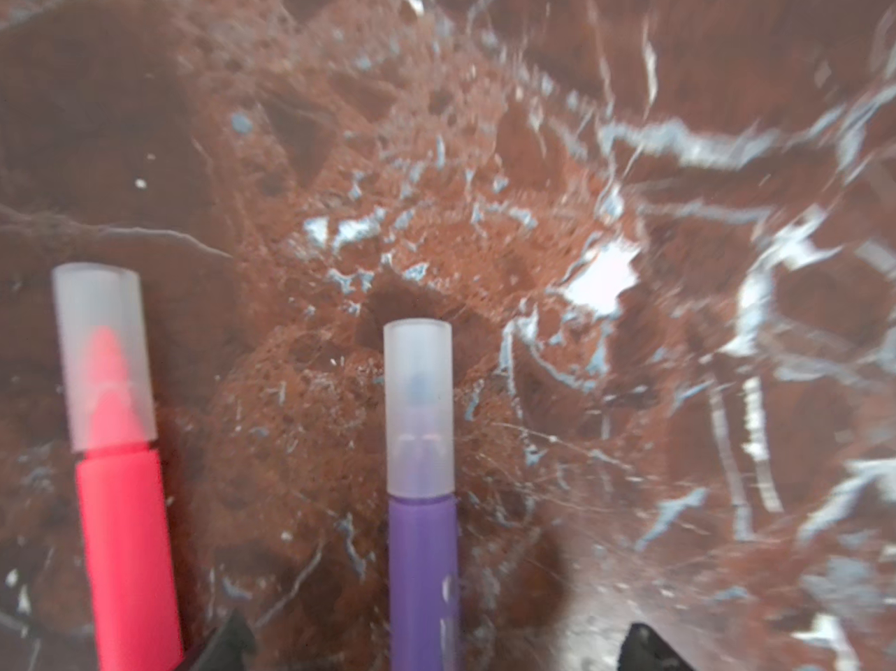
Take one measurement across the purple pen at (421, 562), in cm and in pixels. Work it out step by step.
Actual span ≈ 1.5 cm
Edges: (389, 563), (457, 561)
Span in the image = sqrt((457 - 389)^2 + (563 - 561)^2) = 68 px
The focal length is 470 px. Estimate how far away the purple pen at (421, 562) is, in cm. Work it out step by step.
Depth = focal length * actual span / span in the image = 470 * 1.5 / 68 = 10.4 cm
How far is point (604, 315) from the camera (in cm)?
11.7
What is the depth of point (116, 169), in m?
0.110
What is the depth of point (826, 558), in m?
0.118
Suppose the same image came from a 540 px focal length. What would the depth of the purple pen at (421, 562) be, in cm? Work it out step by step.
Depth = focal length * actual span / span in the image = 540 * 1.5 / 68 = 11.9 cm
